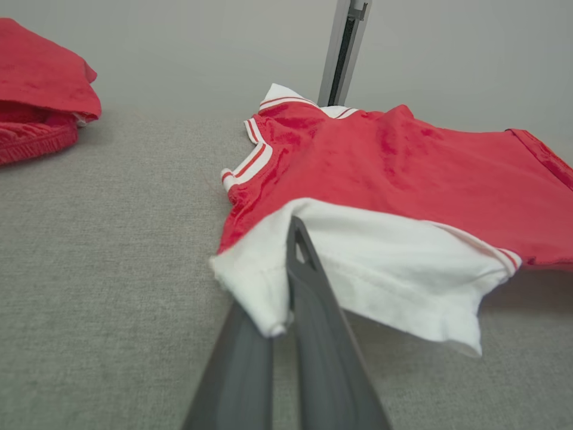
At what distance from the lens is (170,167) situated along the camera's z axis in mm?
266

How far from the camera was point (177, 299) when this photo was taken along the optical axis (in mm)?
171

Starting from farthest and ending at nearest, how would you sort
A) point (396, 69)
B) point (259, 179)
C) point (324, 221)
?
point (396, 69) → point (259, 179) → point (324, 221)

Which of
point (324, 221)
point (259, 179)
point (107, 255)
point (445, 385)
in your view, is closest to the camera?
point (324, 221)

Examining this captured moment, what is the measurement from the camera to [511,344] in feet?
0.586

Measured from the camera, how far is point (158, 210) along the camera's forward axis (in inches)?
8.72

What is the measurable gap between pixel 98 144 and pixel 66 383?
22.7 cm

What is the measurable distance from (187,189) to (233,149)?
0.269 ft

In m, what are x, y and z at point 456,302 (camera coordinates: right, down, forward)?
(0.073, 0.037, 0.123)

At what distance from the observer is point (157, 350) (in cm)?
15.1

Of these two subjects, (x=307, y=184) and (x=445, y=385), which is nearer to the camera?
(x=445, y=385)

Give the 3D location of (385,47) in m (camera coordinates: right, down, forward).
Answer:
(0.238, -0.404, 0.679)

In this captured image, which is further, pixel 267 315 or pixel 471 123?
pixel 471 123

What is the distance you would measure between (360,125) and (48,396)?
36.9 cm

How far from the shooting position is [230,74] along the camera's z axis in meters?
0.658

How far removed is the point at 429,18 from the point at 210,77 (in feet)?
1.720

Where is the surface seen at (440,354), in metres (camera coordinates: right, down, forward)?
(0.090, 0.081, 0.169)

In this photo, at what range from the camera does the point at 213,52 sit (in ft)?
2.047

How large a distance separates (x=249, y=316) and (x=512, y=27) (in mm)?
959

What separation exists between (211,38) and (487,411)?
28.08 inches

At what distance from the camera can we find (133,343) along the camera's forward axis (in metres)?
0.152

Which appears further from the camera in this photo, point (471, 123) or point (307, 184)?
point (471, 123)

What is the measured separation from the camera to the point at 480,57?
71.3 cm
